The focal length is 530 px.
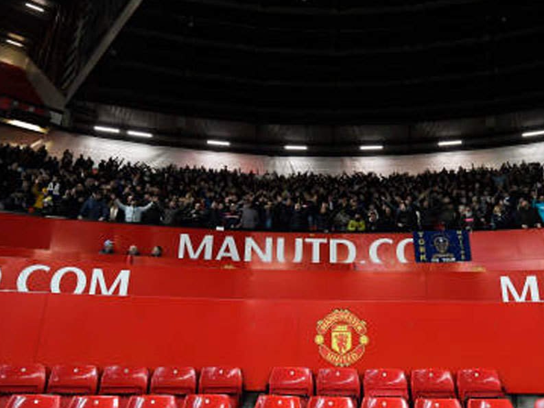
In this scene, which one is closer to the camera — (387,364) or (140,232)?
(387,364)

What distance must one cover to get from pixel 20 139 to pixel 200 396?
18.2 meters

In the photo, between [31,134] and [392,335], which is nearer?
[392,335]

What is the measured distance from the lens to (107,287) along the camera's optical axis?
7.50 metres

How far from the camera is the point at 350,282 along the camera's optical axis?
330 inches

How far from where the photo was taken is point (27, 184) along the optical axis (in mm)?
13910

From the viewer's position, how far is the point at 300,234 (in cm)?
1130

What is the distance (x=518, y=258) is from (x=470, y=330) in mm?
4882

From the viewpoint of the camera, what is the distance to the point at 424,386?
5714mm

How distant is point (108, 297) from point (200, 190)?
9.78 metres

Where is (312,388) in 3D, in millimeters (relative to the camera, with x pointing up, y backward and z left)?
(-2100, -6008, -467)

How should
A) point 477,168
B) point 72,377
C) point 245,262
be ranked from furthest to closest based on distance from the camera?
point 477,168, point 245,262, point 72,377

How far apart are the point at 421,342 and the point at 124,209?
834 centimetres

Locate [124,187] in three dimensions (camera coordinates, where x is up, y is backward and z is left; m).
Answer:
(0.47, -15.76, 4.21)

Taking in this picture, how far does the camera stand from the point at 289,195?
53.9 feet

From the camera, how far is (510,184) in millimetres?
16341

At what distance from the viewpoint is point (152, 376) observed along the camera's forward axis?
5.97 meters

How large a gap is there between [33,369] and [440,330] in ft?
15.1

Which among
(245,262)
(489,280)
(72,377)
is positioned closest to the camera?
(72,377)

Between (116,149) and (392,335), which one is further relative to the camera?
(116,149)

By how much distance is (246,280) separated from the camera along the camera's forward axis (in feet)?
28.2

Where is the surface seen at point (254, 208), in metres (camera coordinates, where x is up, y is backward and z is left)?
(-0.10, -12.92, 0.41)

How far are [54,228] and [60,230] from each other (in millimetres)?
119
